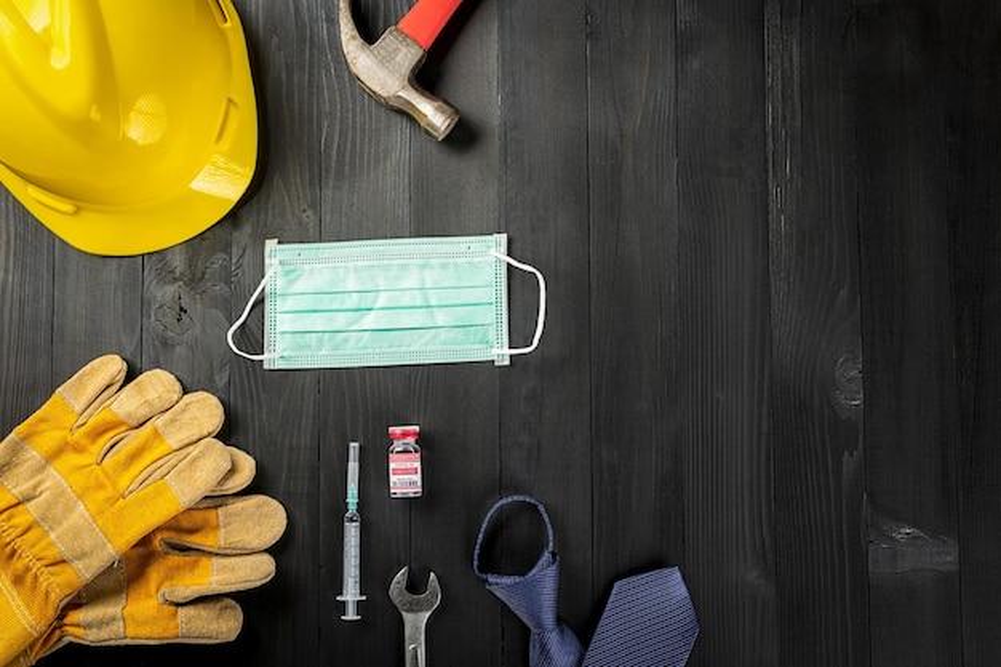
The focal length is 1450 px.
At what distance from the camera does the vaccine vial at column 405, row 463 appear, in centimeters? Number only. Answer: 103.2
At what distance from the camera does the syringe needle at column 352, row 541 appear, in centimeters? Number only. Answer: 104.2
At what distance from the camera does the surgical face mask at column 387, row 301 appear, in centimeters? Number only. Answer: 105.9
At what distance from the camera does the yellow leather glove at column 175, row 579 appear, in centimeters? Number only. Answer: 102.5
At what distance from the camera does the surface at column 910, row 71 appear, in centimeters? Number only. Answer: 105.6
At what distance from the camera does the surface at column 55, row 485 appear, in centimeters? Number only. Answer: 101.0
